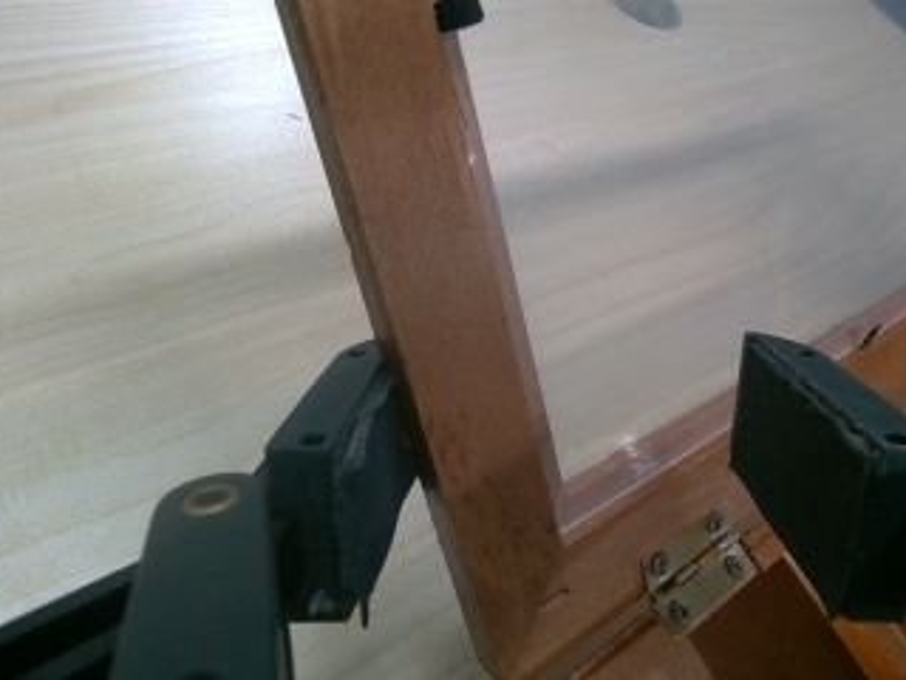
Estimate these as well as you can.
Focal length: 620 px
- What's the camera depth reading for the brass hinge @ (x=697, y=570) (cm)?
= 10
